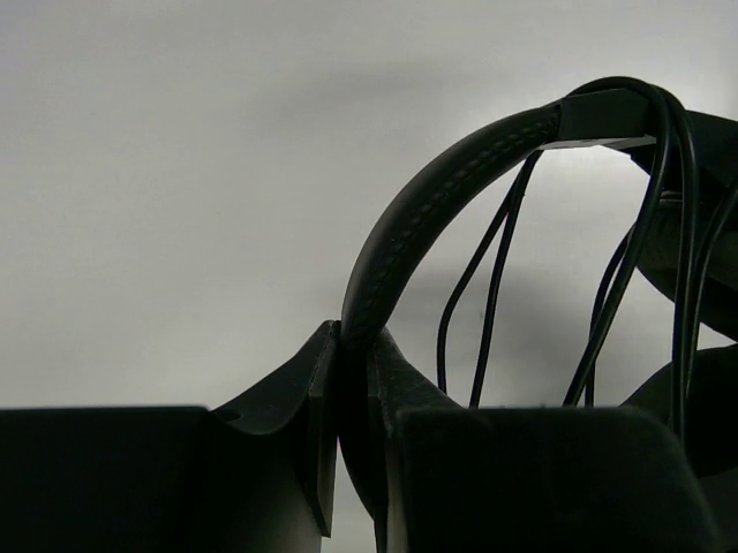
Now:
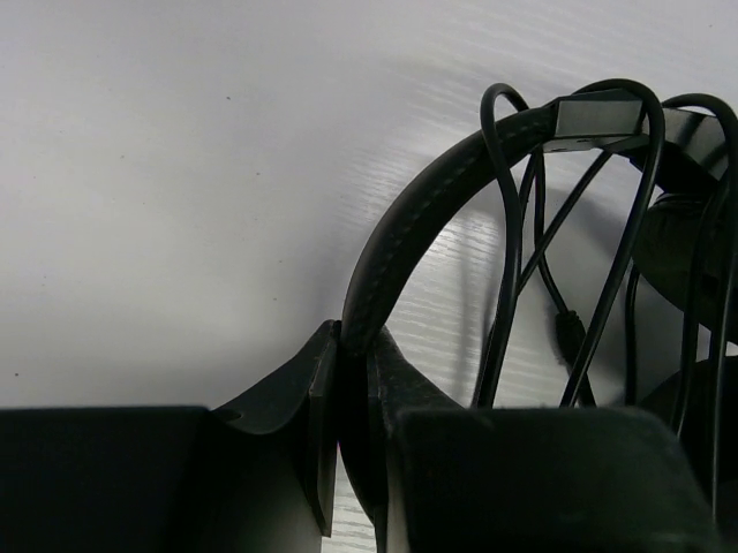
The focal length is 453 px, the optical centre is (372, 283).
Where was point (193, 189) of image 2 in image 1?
[317, 166]
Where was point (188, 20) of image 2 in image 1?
[283, 80]
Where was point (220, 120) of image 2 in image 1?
[317, 124]
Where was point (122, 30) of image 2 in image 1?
[255, 100]
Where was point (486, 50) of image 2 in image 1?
[447, 17]
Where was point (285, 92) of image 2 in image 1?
[344, 95]
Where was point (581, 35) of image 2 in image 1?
out of view
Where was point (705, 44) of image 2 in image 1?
out of view
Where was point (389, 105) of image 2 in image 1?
[401, 76]
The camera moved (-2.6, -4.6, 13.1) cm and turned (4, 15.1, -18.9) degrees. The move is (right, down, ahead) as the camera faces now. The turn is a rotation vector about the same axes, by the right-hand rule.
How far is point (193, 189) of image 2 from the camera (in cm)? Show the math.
Same point in image 1: (317, 166)
Lens distortion: small
Corrected for the turn = (317, 166) rotated by (-4, -15.1, 18.9) degrees = (232, 161)
Shift in x = 232 - 193 = 39 px
Pixels from centre = 232 - 372 = -140 px
Depth = (focal length · move right - pixels from centre · move ahead) / shift = (453 · (-2.6) - (-140) · 13.1) / 39 = (-1177.8 - (-1834)) / 39 = 656.2 / 39 = 16.8 cm
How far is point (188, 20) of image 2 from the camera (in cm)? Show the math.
Same point in image 1: (283, 80)
Lens distortion: small
Corrected for the turn = (283, 80) rotated by (-4, -15.1, 18.9) degrees = (228, 66)
Shift in y = 66 - 20 = 46 px
Pixels from centre = 66 - 283 = -217 px
Depth = (focal length · move down - pixels from centre · move ahead) / shift = (453 · (-4.6) - (-217) · 13.1) / 46 = (-2083.8 - (-2842.7)) / 46 = 758.9 / 46 = 16.5 cm
